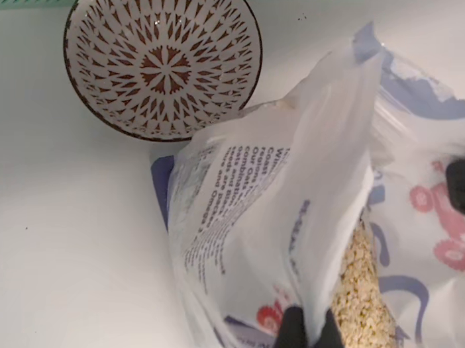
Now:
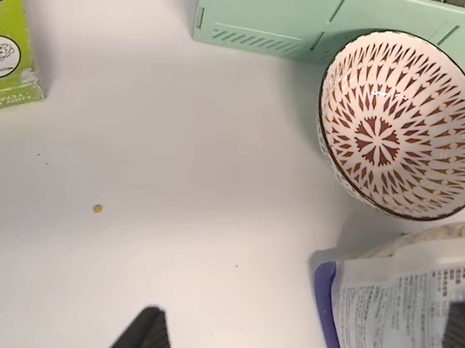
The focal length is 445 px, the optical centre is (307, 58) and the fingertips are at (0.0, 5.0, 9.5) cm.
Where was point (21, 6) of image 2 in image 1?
out of view
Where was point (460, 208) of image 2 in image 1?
[231, 115]
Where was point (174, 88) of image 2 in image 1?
out of view
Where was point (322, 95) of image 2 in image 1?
[67, 45]
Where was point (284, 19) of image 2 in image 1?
out of view
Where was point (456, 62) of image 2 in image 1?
out of view
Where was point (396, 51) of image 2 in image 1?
out of view
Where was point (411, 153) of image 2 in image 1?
[203, 72]
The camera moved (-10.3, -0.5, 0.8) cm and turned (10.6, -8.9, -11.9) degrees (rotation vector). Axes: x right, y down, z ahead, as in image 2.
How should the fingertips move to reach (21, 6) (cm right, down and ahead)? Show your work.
In image 1: out of view, so can't triangulate
Estimated depth ≈ 25.3 cm
Right of the camera ≈ -16.2 cm
Down from the camera ≈ -2.8 cm
Offset = (right, down, depth) − fingertips = (-16.2, -2.8, 25.3) − (0.0, 5.0, 9.5) = (-16.2, -7.8, 15.8) cm
Between the fingers? no
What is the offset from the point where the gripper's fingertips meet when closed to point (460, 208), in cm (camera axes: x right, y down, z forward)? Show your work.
In image 1: (231, 115)
Lens distortion: small
Corrected for the turn = (231, 115) rotated by (-10.6, 8.9, 11.9) degrees = (280, 189)
Parallax in x = 280 − 460 = -180 px
Pixels from centre = 280 − 307 = -27 px
Depth = (focal length × move right − pixels from centre × move ahead) / parallax = (445 × (-10.3) − (-27) × 0.8) / (-180) = (-4583.5 − (-21.6)) / (-180) = -4561.9 / (-180) = 25.3 cm
Right of the camera ≈ 8.7 cm
Down from the camera ≈ 8.0 cm
Offset = (right, down, depth) − fingertips = (8.7, 8.0, 25.3) − (0.0, 5.0, 9.5) = (8.7, 3.0, 15.8) cm
Between the fingers? no
